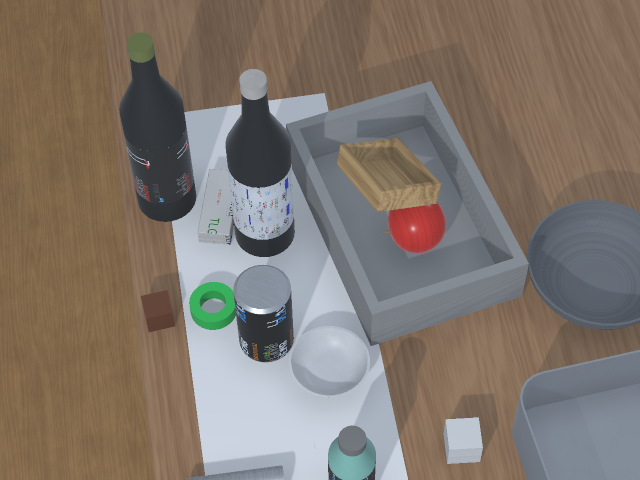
Does the bottle located at <156, 137> or the spot at <354, 85> sit farther from the camera?
Answer: When the bottle located at <156, 137> and the spot at <354, 85> are compared by camera distance, the farther is the spot at <354, 85>.
I'd like the distance from the camera to the can located at <264, 313>. No need to be exact.
Answer: The distance from the camera to the can located at <264, 313> is 1.6 m.
how far away is the cube located at <158, 311> from the camera in this shot
No need to be exact.
Answer: The cube located at <158, 311> sits 1.7 m from the camera.
In this picture, how far from the camera is the spot at <389, 169>? No need to be exact.
Answer: The depth at the spot at <389, 169> is 1.8 m.
Who's closer to the camera, the spot at <342, 462> or the spot at <42, 209>?
Answer: Checking the spot at <342, 462> against the spot at <42, 209>, the one with less depth is the spot at <342, 462>.
Is the gap between the camera and the spot at <109, 170> smaller than 2 m? Return a boolean.
Answer: false
Compute the depth of the spot at <352, 424> in camera coordinates. No need to be exact.
Answer: The camera is separated from the spot at <352, 424> by 1.7 m.
